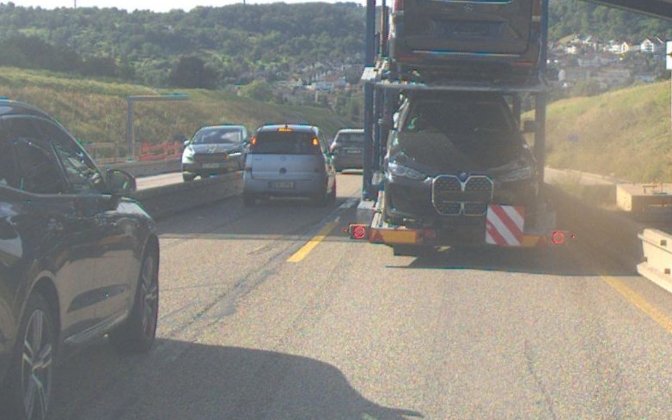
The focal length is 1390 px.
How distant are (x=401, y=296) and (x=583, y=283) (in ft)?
7.47

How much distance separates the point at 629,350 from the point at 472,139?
6.76 meters

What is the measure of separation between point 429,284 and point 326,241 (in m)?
5.21

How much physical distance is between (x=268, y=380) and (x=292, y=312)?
9.82ft

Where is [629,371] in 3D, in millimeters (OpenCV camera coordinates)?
(1902, 997, 8945)

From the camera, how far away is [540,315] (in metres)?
11.6

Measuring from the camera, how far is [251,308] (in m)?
12.1

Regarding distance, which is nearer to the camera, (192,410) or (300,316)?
(192,410)

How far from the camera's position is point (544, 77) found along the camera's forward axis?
17007mm

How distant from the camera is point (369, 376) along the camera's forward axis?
879cm

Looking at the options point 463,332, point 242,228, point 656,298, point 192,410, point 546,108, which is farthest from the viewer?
point 242,228

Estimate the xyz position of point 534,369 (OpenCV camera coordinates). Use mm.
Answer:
(1291, 996, 9046)

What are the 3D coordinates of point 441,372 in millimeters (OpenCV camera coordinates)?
(679, 995, 8953)

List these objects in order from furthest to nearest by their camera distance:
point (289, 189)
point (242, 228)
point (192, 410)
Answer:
1. point (289, 189)
2. point (242, 228)
3. point (192, 410)

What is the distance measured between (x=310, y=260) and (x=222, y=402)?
8.46 meters

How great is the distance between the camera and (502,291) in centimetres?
1332

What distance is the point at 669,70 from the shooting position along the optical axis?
6362 cm

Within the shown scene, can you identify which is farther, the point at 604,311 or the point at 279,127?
the point at 279,127

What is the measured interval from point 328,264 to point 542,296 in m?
3.54

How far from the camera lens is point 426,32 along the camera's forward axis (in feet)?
52.7

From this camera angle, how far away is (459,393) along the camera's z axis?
8193 mm

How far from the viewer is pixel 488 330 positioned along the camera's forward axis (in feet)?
35.6

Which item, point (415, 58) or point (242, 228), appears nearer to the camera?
point (415, 58)
